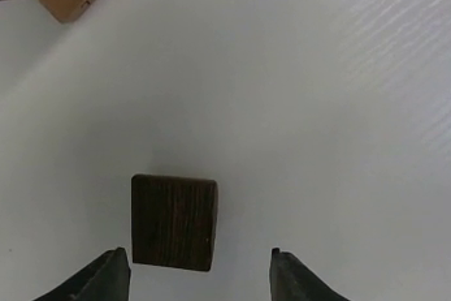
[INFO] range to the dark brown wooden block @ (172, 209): 18.2cm
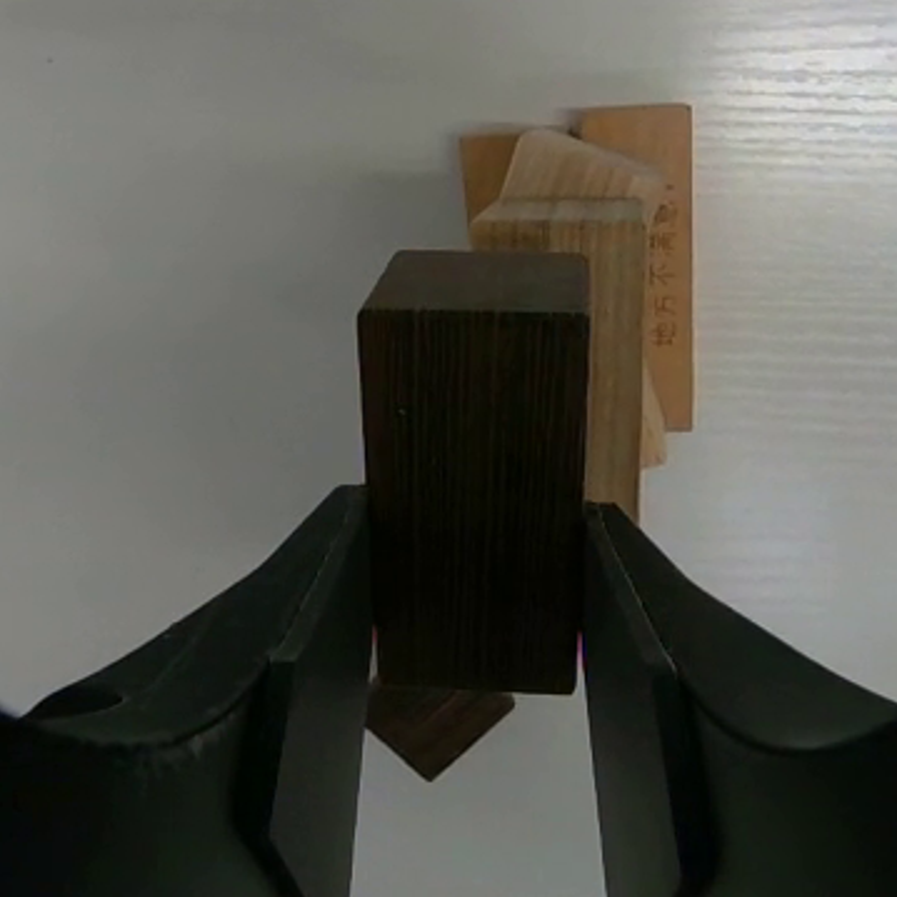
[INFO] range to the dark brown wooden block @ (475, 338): 12.6cm
